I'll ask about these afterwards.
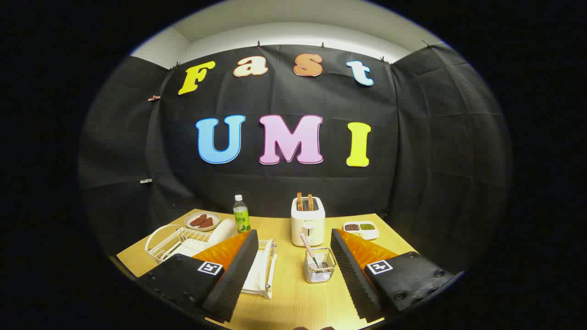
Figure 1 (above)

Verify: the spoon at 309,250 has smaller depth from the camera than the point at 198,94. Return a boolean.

true

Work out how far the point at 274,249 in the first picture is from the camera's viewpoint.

0.436 m

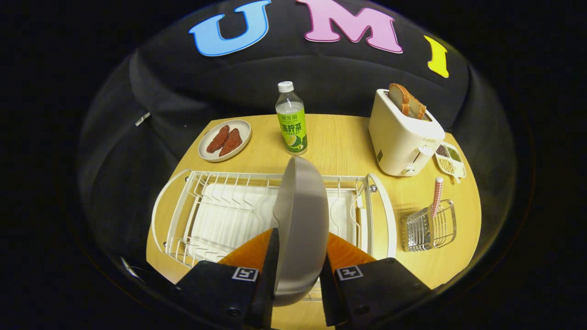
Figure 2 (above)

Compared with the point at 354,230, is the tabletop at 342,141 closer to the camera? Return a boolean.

false

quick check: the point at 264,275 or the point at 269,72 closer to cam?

the point at 264,275

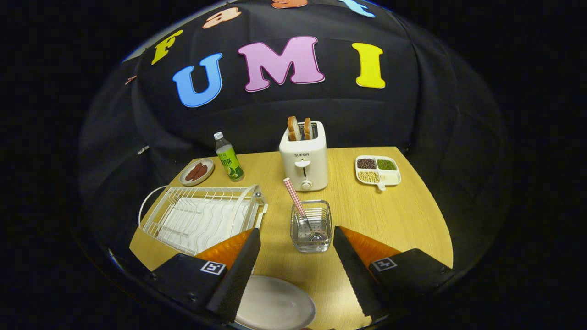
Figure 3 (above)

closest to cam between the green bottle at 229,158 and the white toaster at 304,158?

the white toaster

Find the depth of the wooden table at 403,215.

0.306 m

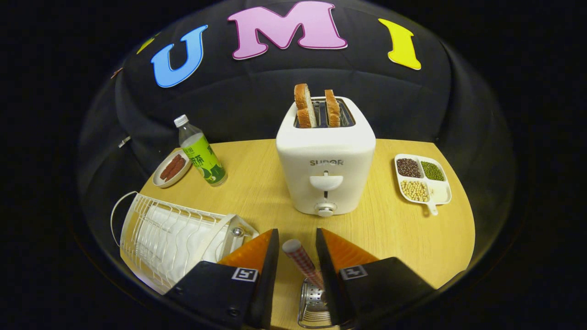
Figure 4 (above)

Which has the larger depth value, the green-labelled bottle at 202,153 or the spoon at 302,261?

the green-labelled bottle

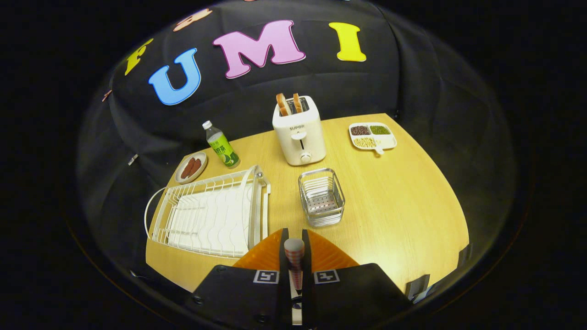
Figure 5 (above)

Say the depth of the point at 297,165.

0.459 m

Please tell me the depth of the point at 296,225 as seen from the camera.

0.317 m

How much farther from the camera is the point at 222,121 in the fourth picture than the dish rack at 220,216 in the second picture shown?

0.201 m

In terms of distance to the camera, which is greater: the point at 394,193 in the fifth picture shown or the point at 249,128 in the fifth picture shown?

the point at 249,128 in the fifth picture shown

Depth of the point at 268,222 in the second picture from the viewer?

0.290 m

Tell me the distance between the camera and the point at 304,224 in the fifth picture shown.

0.316 m

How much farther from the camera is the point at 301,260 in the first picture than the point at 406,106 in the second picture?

0.205 m

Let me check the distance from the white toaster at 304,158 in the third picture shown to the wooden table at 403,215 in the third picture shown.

0.319 m

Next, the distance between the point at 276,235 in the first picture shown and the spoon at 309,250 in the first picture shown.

0.287 m

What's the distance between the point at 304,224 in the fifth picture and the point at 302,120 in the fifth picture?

0.275 m

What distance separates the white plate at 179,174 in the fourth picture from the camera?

0.379 m

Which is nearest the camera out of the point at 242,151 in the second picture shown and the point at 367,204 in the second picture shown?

the point at 367,204 in the second picture shown

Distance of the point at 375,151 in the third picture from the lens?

0.590 m

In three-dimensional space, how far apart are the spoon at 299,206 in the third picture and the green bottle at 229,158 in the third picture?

0.333 m

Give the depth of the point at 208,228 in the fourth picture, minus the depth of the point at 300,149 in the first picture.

-0.579 m

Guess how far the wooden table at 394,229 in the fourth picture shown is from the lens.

0.208 m

